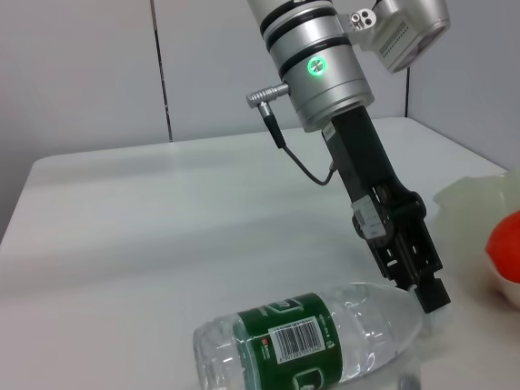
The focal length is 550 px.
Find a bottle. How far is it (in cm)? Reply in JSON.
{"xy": [267, 355], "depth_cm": 32.5}
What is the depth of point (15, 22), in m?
0.748
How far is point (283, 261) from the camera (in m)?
0.526
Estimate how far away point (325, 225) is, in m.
0.593
